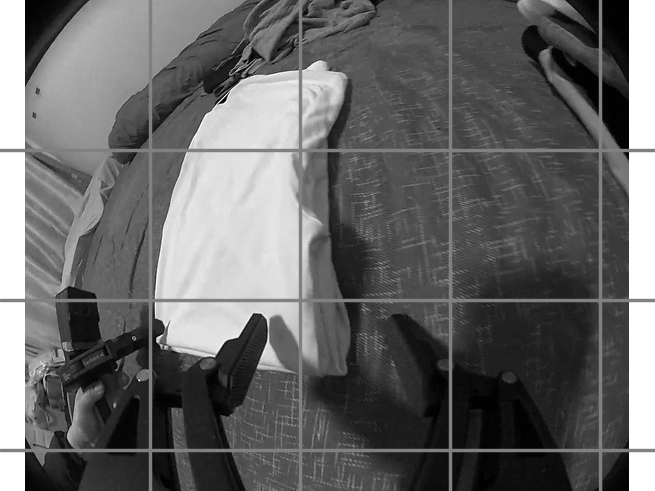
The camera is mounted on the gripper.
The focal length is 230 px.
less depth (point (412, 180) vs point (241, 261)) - point (412, 180)
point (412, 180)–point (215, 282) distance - 0.162 m
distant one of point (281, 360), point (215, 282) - point (215, 282)
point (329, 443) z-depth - 0.100 m
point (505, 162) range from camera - 0.103 m
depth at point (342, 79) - 0.191 m
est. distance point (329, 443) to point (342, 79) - 0.306 m
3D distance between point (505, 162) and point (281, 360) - 0.176 m
